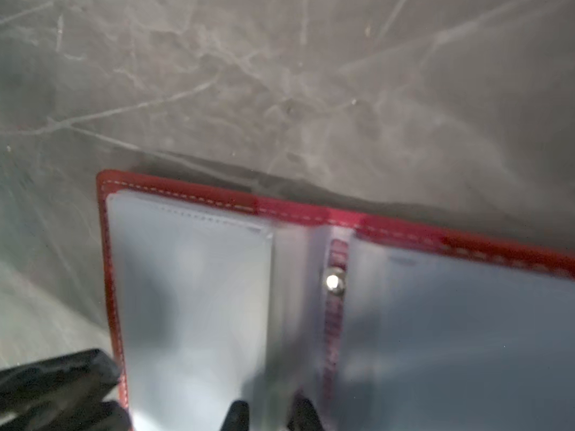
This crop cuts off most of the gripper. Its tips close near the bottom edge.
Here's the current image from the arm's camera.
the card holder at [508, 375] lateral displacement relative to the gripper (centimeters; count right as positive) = 5.0
